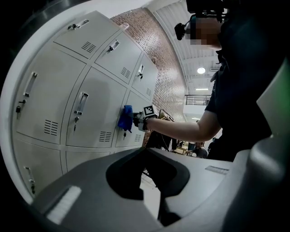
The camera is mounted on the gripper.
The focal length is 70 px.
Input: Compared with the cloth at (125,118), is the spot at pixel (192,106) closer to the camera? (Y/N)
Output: N.
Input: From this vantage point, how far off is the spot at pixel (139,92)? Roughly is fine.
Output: Measured from the camera, the spot at pixel (139,92) is 2 feet away.
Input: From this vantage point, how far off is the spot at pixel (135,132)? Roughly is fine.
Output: The depth at the spot at pixel (135,132) is 2 feet.
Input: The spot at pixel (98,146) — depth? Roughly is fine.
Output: The distance between the lens and the spot at pixel (98,146) is 1 foot.
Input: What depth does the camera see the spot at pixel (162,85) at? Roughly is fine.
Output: The depth of the spot at pixel (162,85) is 6 feet.
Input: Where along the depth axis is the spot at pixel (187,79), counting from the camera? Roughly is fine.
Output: Relative to the camera, the spot at pixel (187,79) sits at a depth of 15 feet.
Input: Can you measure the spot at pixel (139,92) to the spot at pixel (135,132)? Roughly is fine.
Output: The 3D distance between the spot at pixel (139,92) and the spot at pixel (135,132) comes to 1 foot.
